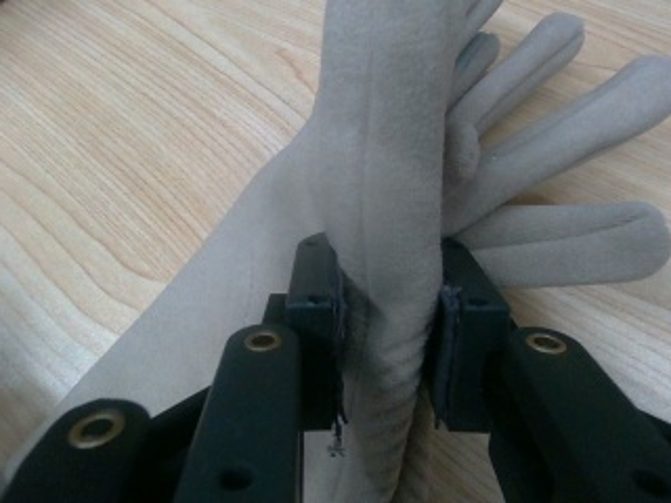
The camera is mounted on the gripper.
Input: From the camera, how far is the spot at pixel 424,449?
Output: 11.1 centimeters
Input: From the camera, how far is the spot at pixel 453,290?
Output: 8.0 centimeters
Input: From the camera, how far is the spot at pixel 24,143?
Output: 17.5 centimeters
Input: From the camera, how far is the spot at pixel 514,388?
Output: 6.4 centimeters
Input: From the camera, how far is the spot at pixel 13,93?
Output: 18.8 centimeters
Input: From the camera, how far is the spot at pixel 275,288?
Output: 11.9 centimeters
